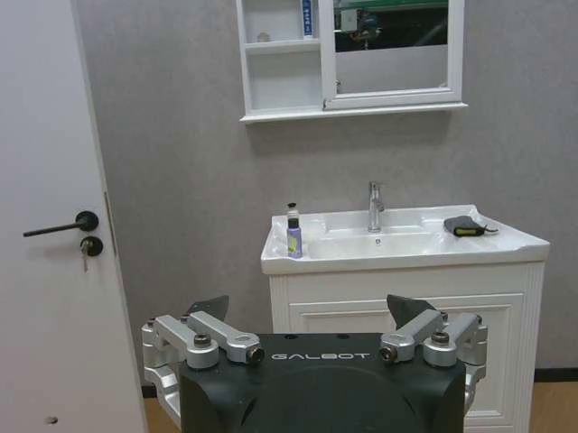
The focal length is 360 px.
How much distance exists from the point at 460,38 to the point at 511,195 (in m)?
0.63

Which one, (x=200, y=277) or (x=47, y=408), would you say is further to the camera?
(x=200, y=277)

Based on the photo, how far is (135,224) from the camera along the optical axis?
1455 millimetres

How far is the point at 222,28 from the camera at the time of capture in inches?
50.56

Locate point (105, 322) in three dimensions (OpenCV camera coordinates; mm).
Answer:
(-488, 267, 932)

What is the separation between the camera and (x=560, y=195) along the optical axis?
4.541 feet

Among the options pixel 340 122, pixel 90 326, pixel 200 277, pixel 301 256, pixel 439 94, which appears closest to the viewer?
pixel 90 326

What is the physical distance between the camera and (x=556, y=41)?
4.140 feet

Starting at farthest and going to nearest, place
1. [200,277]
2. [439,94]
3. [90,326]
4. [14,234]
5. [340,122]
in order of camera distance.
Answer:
[200,277] > [340,122] > [439,94] > [90,326] > [14,234]

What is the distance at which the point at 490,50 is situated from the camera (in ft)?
4.19

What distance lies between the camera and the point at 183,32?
129.1 centimetres

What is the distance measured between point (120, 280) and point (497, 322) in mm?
1056

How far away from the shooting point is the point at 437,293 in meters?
1.00

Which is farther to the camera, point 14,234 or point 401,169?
point 401,169

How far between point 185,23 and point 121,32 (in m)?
0.24

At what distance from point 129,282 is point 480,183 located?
58.54 inches

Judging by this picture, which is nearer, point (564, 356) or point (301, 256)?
point (301, 256)

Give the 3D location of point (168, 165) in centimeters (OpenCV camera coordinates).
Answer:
(-48.0, -22.0, 140.0)

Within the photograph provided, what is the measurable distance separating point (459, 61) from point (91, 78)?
1.32 meters

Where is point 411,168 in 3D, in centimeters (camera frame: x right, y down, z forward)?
(46.9, -20.6, 137.8)

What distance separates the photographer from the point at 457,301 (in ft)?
3.30

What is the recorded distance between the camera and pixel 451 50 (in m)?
1.19

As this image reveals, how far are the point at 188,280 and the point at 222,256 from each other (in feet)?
0.60
